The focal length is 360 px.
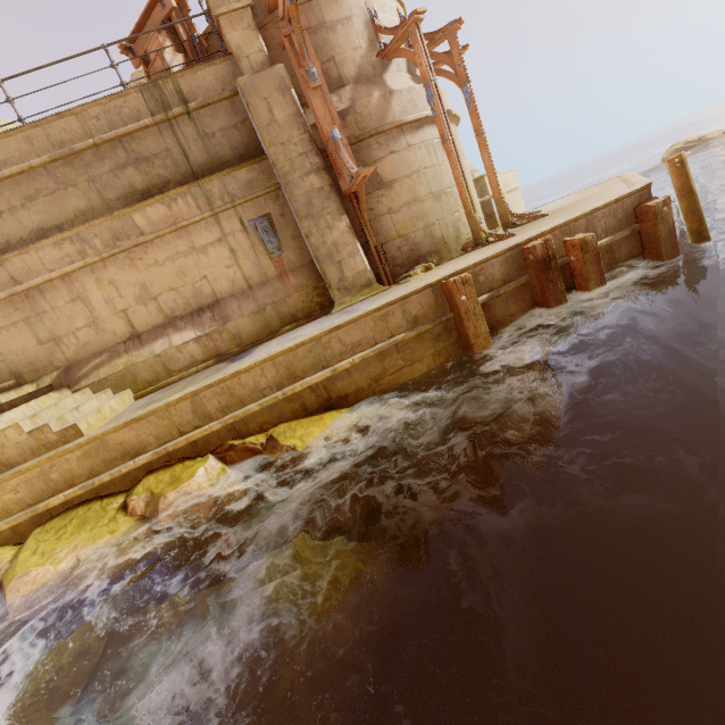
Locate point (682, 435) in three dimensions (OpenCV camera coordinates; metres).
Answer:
(3.80, 0.87, 4.31)

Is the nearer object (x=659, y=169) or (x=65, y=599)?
(x=65, y=599)

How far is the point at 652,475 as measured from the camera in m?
3.98

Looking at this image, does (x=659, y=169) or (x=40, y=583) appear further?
(x=659, y=169)

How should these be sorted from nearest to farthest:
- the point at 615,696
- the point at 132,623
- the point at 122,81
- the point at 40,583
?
the point at 615,696, the point at 132,623, the point at 40,583, the point at 122,81

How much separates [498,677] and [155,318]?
8.78m

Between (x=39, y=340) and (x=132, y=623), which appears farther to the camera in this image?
(x=39, y=340)

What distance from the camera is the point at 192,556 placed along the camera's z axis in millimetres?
5840

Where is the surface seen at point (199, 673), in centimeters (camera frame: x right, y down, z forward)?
(-148, 282, 330)

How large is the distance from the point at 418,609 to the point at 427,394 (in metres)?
4.24

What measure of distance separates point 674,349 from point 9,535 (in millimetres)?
11398

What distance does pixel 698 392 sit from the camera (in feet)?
16.0

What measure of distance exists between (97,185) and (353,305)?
20.0 feet

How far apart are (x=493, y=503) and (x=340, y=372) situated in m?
3.36

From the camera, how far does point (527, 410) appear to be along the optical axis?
607 centimetres

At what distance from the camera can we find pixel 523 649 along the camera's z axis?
2973 mm

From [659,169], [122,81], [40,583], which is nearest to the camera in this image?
[40,583]

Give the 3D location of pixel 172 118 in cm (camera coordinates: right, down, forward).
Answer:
(-412, -528, 788)

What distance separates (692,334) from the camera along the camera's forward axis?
619cm

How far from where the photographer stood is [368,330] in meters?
6.63

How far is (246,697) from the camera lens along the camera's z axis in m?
2.99

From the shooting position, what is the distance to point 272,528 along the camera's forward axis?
5.89 m

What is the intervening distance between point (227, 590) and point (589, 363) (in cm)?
699
